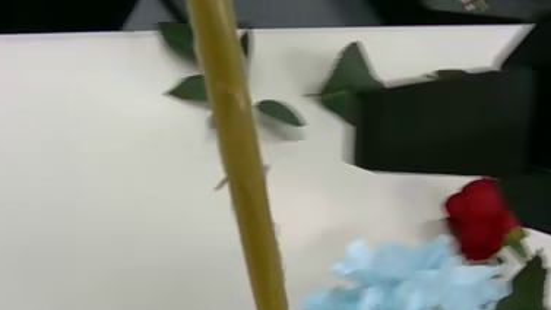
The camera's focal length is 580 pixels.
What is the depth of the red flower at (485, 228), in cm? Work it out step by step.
Physical size ≈ 6.4 cm
Endpoints: (462, 189), (498, 251)
Apparent size = sqrt((498 - 462)^2 + (251 - 189)^2) = 72 px
Distance = focal length * physical size / apparent size = 580 * 6.4 / 72 = 51.6 cm
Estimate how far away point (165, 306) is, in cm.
37.3
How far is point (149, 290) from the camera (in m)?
0.38
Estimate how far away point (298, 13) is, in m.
2.08
